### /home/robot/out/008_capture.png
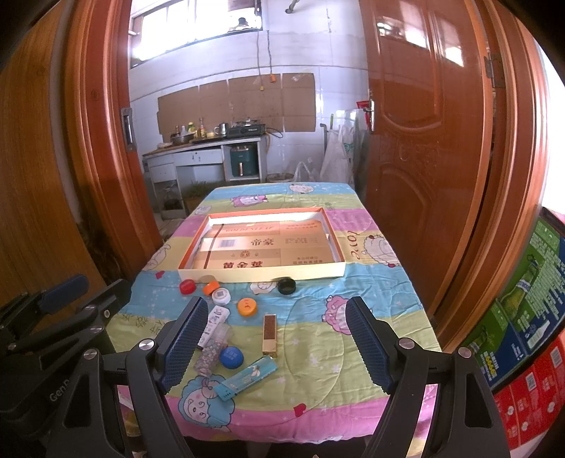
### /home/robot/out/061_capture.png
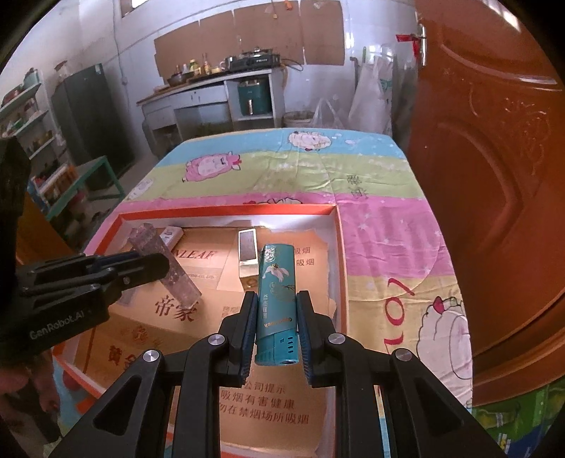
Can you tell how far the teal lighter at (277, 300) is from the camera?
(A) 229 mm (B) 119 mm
(B)

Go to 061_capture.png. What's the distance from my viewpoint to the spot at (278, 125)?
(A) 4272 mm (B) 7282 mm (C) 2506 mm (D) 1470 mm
(D)

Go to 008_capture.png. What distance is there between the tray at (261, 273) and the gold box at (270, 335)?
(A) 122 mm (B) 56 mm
(A)

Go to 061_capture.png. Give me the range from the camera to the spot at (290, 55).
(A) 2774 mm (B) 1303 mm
(B)

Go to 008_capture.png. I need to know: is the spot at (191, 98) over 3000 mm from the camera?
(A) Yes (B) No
(B)

